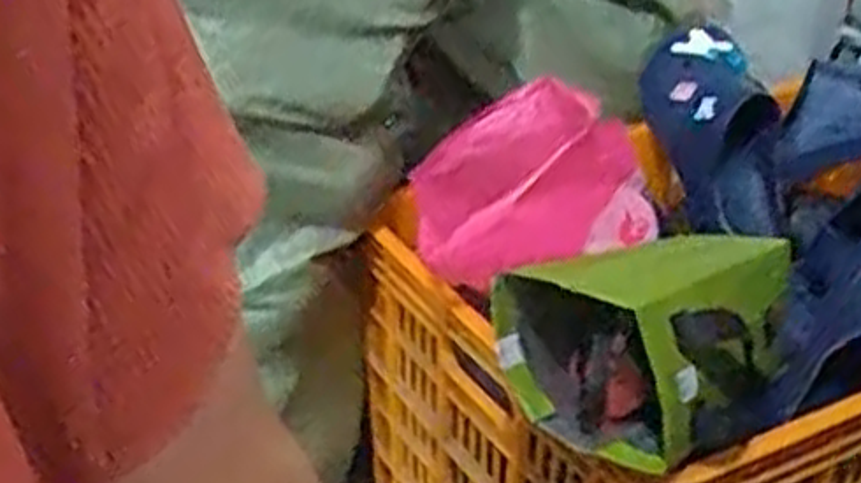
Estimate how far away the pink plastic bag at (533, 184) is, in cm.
94.1
